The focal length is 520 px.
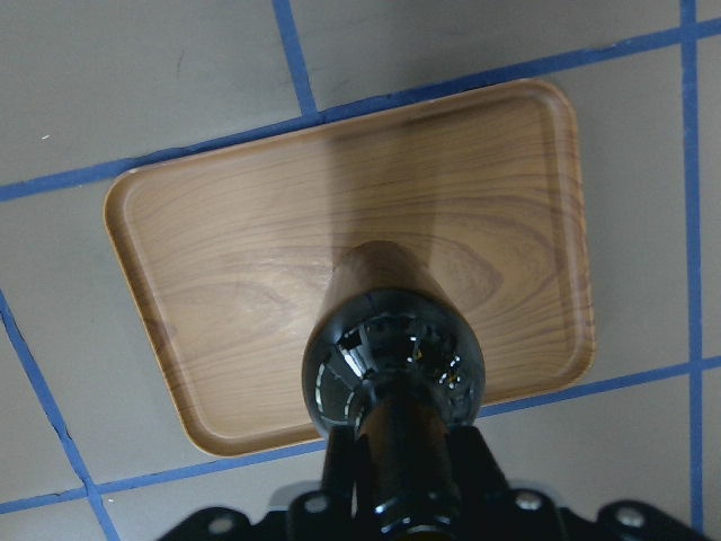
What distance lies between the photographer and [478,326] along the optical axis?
1.252ft

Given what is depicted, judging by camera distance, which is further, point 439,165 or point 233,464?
point 233,464

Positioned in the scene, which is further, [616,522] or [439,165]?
[439,165]

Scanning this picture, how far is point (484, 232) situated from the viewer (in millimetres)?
359

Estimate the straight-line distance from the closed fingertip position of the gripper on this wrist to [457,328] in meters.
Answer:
0.063

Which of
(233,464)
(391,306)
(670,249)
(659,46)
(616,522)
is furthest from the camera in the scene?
(233,464)

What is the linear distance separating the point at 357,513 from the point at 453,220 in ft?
0.843

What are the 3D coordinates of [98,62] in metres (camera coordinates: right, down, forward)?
(-0.164, -0.127, 0.319)

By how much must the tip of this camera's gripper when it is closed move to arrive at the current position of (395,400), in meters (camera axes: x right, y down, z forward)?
(-0.002, -0.016, 0.010)

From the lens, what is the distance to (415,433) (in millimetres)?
148

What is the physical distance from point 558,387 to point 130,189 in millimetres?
334

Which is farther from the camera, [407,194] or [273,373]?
[273,373]

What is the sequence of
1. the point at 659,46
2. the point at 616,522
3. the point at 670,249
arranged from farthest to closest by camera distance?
1. the point at 670,249
2. the point at 659,46
3. the point at 616,522

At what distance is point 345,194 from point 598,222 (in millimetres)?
177

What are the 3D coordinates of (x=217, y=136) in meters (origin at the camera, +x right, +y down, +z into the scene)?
(-0.095, -0.085, 0.335)

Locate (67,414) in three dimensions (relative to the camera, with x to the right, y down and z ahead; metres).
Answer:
(-0.227, 0.110, 0.395)

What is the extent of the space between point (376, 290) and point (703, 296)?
0.293 metres

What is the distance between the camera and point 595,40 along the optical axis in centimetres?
32.4

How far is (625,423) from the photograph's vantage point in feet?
1.363

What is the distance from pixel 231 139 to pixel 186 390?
0.618ft

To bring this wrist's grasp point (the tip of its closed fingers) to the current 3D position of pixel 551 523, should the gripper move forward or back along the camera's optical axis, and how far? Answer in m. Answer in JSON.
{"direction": "back", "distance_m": 0.054}

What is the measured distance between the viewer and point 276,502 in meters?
0.429

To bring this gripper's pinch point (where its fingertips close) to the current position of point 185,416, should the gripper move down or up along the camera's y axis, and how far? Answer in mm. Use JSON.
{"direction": "down", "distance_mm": 52}

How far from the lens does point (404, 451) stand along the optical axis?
0.138 m

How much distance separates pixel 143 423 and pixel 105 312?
0.307 ft

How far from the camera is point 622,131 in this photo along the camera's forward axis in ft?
1.123

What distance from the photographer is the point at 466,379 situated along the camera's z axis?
204 mm
